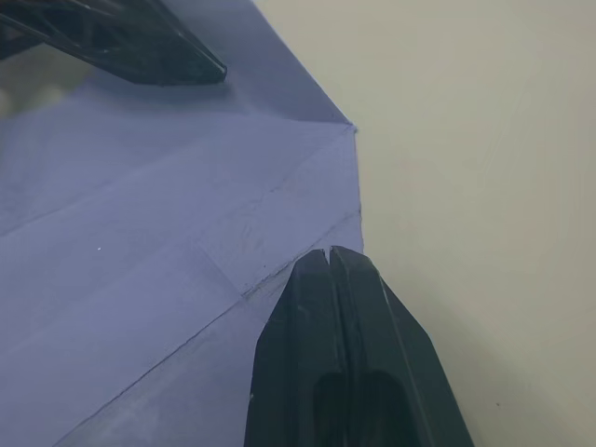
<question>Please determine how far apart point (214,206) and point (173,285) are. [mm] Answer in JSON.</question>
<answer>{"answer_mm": 27}</answer>
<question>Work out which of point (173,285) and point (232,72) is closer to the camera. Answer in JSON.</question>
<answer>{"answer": "point (173,285)"}</answer>
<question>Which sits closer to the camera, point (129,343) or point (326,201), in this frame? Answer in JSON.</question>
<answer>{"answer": "point (129,343)"}</answer>
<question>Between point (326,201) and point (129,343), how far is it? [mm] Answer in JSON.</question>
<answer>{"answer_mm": 68}</answer>
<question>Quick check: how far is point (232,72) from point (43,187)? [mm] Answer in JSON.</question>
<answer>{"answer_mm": 77}</answer>
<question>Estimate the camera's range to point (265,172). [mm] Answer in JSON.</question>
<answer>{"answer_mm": 121}</answer>
